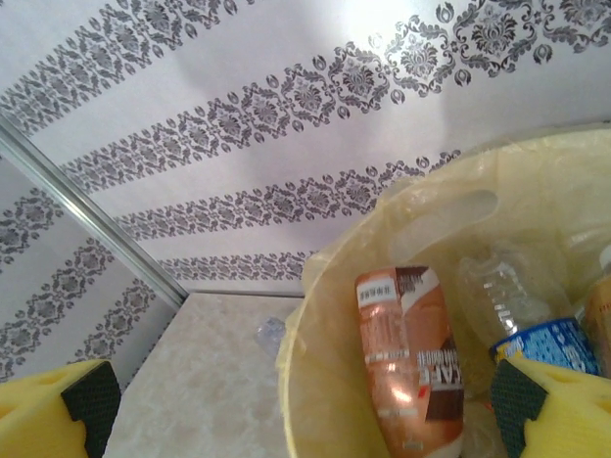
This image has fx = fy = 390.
(1) The point at (565,115) or the point at (386,411): which one is farther away from the camera?
A) the point at (386,411)
B) the point at (565,115)
Solution: B
(2) which is deeper the point at (381,170) or the point at (296,435)
A) the point at (296,435)
B) the point at (381,170)
Solution: B
(3) Determine whether the point at (238,384) is positioned farther from the camera than the point at (314,285).
A) Yes
B) No
Solution: A
(4) Estimate depth: the point at (327,282).
A) 10 inches
B) 15 inches
C) 22 inches
Solution: A
(5) Estimate the true distance between the point at (314,285) and the point at (565,115).
A) 21 inches
B) 10 inches
Solution: B
(6) Work out how far the point at (386,411) is from the point at (327,282).
A) 5 inches
B) 3 inches
Solution: B
(7) Find the real distance, not the image one, between the point at (296,435) and the point at (238,384).
A) 27 inches
B) 9 inches
C) 19 inches
D) 13 inches
Solution: C
